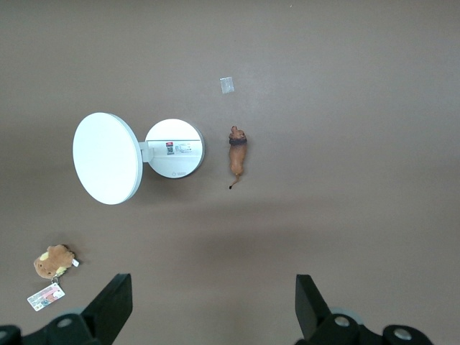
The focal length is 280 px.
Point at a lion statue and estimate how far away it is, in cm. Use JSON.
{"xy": [238, 154], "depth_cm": 52.5}
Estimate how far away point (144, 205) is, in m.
0.604
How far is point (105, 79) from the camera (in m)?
0.571
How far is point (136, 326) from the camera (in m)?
0.644
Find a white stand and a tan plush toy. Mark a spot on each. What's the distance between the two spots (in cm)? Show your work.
White stand: pixel (174, 148), depth ≈ 55.9 cm
Tan plush toy: pixel (55, 262), depth ≈ 60.3 cm
Gap in the image plane ≈ 36.5 cm
Depth gap = 60.3 − 55.9 = 4.4 cm
Distance = √(gap in the image plane² + depth gap²) = √(36.5² + 4.4²) = 36.8 cm
